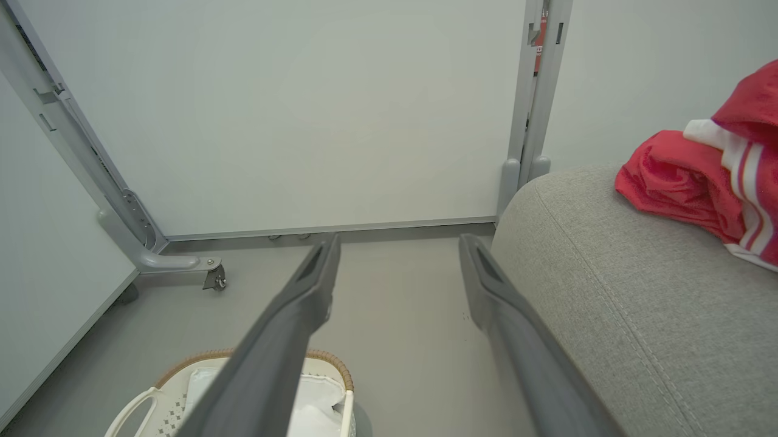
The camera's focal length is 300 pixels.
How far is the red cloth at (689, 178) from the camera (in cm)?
25.5
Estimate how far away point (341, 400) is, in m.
0.430
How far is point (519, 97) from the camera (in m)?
0.613
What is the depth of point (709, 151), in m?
0.240
